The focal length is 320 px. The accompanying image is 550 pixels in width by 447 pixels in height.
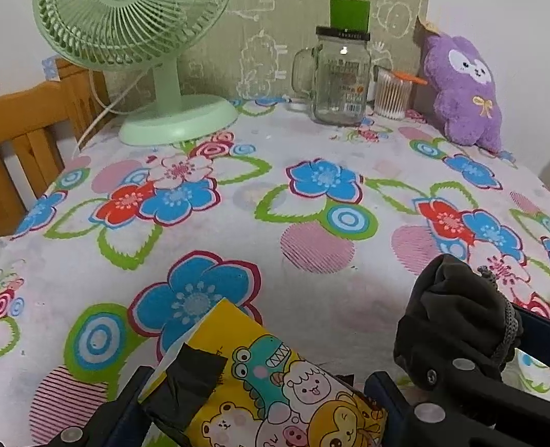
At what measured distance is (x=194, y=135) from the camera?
38.6cm

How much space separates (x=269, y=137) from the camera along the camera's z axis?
383mm

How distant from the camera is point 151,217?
25.6 centimetres

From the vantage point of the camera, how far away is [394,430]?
71 millimetres

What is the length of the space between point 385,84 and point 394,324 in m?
0.410

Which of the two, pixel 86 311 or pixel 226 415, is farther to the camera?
pixel 86 311

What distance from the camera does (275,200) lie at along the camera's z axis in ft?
0.896

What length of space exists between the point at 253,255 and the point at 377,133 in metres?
0.290

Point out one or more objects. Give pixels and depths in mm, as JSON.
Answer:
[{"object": "yellow cartoon-animal tissue pack", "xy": [272, 416], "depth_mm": 80}]

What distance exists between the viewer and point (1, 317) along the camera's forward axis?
0.167 meters

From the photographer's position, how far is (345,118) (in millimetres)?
414

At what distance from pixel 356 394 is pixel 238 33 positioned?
532 mm

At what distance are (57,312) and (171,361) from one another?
0.469 ft

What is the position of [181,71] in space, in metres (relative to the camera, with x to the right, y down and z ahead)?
(-0.155, -0.271, 0.490)

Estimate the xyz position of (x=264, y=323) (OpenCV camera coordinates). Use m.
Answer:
(-0.006, 0.057, 0.176)

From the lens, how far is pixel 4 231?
0.590m

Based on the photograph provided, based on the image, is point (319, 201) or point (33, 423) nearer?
point (33, 423)

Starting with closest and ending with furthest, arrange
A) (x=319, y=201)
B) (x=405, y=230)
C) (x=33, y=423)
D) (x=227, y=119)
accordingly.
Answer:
(x=33, y=423)
(x=405, y=230)
(x=319, y=201)
(x=227, y=119)
